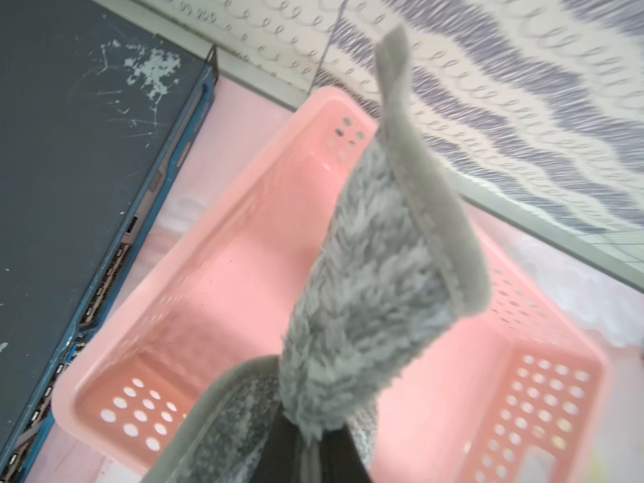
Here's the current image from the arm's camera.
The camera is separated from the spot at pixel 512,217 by 35 cm.
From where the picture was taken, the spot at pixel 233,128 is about 26 cm away.
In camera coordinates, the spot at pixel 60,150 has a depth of 18 cm.
